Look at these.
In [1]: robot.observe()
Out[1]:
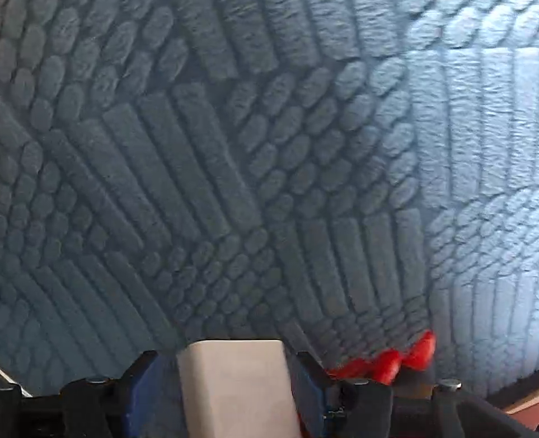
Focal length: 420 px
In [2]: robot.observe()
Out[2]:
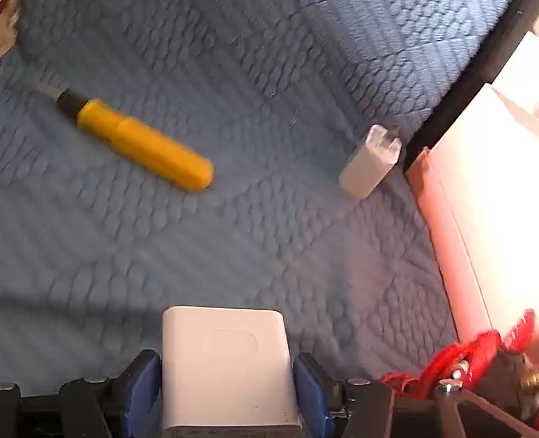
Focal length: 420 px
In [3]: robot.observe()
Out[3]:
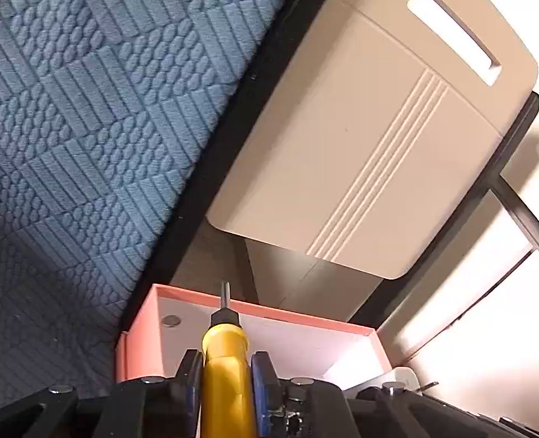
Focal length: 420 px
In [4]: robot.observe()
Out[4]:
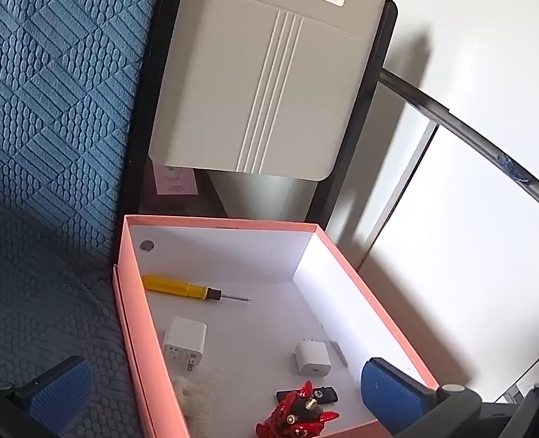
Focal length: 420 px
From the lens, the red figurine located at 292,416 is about 0.40 m away.
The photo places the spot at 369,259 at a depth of 0.78 m.
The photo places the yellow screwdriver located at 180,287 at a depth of 0.59 m.
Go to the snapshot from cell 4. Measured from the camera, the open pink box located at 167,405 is 0.34 m away.
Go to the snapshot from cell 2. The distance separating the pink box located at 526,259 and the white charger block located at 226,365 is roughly 0.21 m.
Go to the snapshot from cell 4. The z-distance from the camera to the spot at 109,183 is 0.53 m.
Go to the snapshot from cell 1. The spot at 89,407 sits 0.08 m from the camera.
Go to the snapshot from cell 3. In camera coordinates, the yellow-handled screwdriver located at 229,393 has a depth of 0.12 m.
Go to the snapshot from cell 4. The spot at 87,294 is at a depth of 0.54 m.
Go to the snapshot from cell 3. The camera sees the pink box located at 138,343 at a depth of 0.39 m.
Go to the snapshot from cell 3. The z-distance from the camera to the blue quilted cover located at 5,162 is 0.32 m.
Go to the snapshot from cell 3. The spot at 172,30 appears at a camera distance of 0.30 m.
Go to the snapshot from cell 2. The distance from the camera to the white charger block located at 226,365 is 0.13 m.
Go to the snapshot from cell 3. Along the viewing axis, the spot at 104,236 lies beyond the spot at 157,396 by 0.29 m.
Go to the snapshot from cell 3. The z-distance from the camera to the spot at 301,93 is 0.35 m.
